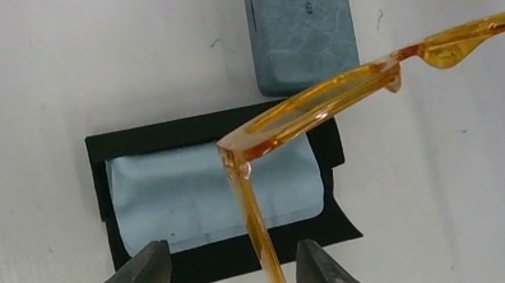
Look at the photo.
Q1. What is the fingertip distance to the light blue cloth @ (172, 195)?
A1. 172 millimeters

